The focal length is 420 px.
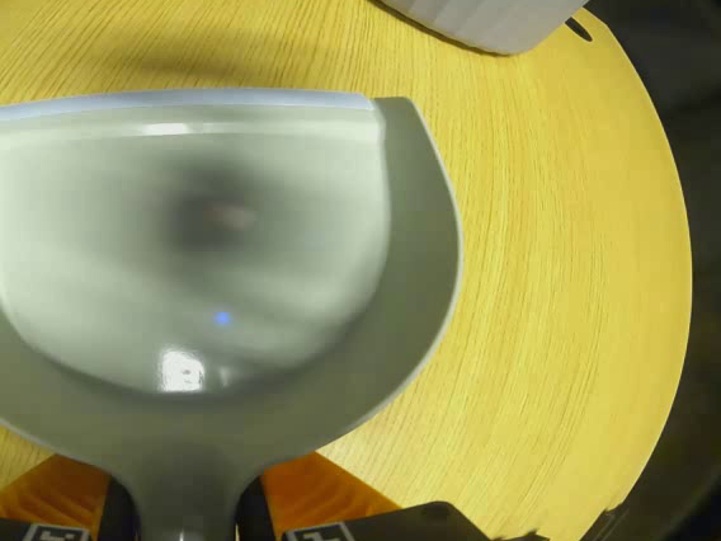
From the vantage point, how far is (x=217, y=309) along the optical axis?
0.147 m

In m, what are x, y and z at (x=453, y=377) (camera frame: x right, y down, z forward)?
(0.050, 0.057, 0.192)

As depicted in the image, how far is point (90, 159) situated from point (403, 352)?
0.149m

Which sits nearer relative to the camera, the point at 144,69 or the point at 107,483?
the point at 107,483

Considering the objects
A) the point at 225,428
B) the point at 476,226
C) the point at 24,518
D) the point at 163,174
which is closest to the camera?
the point at 24,518

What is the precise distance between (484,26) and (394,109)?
0.420 ft

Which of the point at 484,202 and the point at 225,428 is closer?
the point at 225,428

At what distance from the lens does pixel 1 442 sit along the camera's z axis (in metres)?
0.107

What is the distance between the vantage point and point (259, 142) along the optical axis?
159 millimetres

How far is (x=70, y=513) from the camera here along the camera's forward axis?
65mm

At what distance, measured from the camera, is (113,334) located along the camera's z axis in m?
0.130

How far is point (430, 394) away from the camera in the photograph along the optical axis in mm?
186

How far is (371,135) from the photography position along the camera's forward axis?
178 mm

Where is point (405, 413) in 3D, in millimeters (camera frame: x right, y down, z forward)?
(26, 73, 180)

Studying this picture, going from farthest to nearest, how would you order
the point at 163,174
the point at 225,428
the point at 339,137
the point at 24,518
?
the point at 339,137 > the point at 163,174 > the point at 225,428 > the point at 24,518

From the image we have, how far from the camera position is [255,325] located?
0.151 meters

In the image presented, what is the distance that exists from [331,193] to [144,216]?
0.258 feet

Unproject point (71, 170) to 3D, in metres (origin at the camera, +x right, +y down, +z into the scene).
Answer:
(-0.114, -0.047, 0.129)

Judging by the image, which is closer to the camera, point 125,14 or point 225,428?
point 225,428

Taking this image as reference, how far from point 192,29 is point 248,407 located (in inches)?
8.62

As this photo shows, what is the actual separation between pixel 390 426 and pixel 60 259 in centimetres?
16.5

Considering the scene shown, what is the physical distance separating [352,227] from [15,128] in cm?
15.5

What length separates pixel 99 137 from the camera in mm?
133
